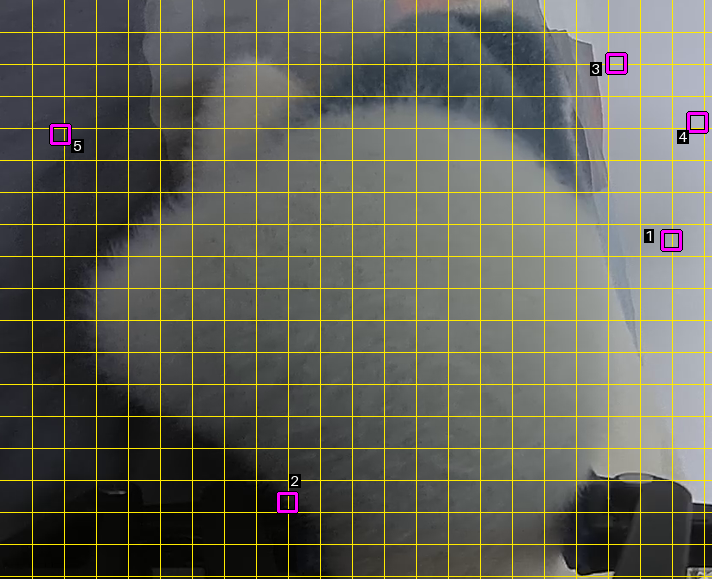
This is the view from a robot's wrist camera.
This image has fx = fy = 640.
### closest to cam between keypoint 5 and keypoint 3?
keypoint 5

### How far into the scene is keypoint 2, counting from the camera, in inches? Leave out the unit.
4.1

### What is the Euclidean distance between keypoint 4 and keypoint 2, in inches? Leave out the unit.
46.4

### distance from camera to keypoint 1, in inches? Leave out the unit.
44.1

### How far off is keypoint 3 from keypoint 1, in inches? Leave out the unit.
13.9

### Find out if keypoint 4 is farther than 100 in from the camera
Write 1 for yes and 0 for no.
0

